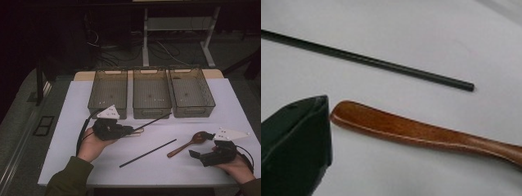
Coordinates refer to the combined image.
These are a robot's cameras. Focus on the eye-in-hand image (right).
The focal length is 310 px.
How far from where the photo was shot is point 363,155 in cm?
16.5

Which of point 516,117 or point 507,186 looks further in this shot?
point 516,117

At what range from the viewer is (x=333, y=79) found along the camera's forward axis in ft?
0.685

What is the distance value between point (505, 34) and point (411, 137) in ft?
0.325

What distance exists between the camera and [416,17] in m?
0.232

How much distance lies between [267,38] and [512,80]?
0.193m

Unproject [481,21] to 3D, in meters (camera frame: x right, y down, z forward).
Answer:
(0.065, -0.055, 0.211)

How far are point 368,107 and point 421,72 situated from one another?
1.57 inches

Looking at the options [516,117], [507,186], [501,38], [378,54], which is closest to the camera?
[507,186]

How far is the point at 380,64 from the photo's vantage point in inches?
8.07

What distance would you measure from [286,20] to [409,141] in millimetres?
172

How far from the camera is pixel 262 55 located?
246mm

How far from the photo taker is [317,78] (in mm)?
213

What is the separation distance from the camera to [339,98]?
7.75 inches

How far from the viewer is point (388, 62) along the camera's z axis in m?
0.204

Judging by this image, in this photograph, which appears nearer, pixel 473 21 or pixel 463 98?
pixel 463 98

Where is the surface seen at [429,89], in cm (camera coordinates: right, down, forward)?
(2.3, -0.5, 18.3)

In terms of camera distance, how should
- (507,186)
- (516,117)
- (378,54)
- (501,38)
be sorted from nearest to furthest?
1. (507,186)
2. (516,117)
3. (501,38)
4. (378,54)

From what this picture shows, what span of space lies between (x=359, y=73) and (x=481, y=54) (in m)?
0.081

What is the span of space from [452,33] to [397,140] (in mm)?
92

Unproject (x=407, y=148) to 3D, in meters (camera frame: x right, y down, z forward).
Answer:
(0.009, 0.026, 0.161)

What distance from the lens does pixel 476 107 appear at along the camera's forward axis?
16.5 cm

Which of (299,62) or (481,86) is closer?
(481,86)
